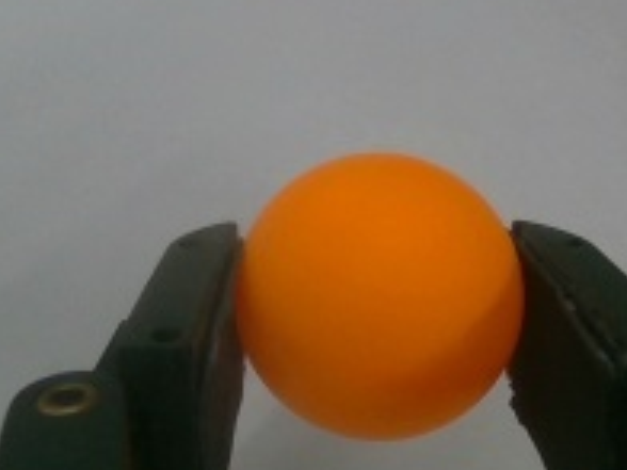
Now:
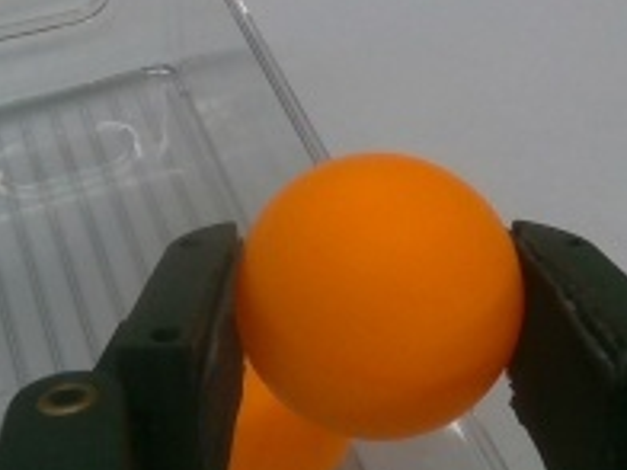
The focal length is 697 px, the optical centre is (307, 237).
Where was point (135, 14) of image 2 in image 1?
out of view
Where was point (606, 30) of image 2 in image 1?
[60, 22]
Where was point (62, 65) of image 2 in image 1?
out of view
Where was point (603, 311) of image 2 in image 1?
on the gripper
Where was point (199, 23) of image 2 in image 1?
out of view
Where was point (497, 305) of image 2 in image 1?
on the gripper
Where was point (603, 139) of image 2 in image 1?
[43, 198]
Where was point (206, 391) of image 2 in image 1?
on the gripper
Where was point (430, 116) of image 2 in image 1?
out of view
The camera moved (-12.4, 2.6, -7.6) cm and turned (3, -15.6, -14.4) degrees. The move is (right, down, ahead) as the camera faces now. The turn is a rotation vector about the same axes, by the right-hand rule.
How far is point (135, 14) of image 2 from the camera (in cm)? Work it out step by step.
Same point in image 1: out of view, so can't triangulate
Depth by eye ≈ 23.5 cm
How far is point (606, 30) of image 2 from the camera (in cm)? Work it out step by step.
Same point in image 1: (60, 22)
Lens distortion: small
Without the rotation = (60, 22) rotated by (-3, 15.6, 14.4) degrees = (312, 42)
Shift in x = 312 − 606 = -294 px
Pixels from centre = 312 − 307 = 5 px
Depth = (focal length × move right − pixels from centre × move ahead) ÷ shift = (697 × (-12.4) − 5 × (-7.6)) ÷ (-294) = (-8642.8 − (-38)) ÷ (-294) = -8604.8 ÷ (-294) = 29.3 cm
